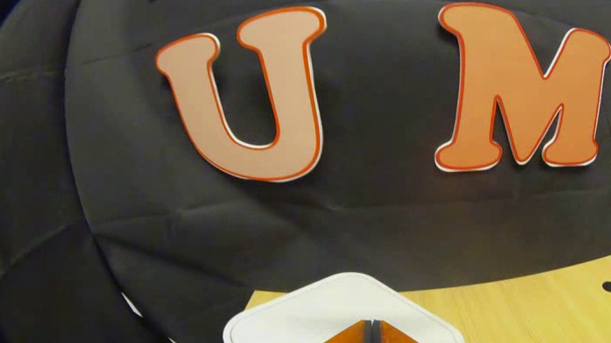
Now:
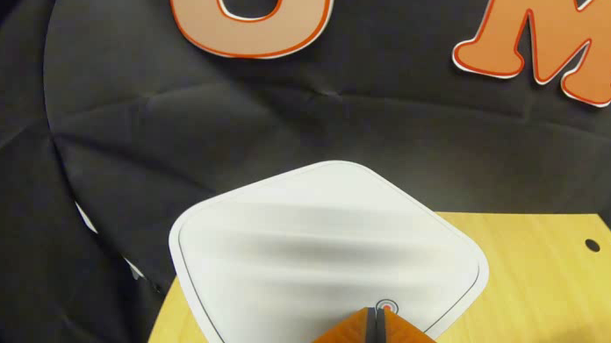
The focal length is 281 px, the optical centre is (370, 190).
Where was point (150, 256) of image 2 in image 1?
[192, 338]
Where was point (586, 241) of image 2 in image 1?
[604, 284]
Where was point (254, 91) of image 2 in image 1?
[272, 207]
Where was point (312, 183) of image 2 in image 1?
[332, 296]
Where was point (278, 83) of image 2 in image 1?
[292, 201]
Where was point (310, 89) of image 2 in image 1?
[319, 206]
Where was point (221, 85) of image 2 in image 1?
[243, 202]
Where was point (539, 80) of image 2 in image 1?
[520, 161]
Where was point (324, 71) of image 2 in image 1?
[328, 190]
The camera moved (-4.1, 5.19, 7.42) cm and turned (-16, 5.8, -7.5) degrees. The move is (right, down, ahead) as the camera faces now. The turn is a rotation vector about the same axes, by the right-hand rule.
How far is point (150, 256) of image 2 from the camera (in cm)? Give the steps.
Match in image 1: (192, 338)
Lens distortion: too large to triangulate
Depth by eye ≈ 61.5 cm
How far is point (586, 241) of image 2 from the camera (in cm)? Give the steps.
Match in image 1: (604, 284)
Lens distortion: too large to triangulate
Depth by eye ≈ 62.7 cm
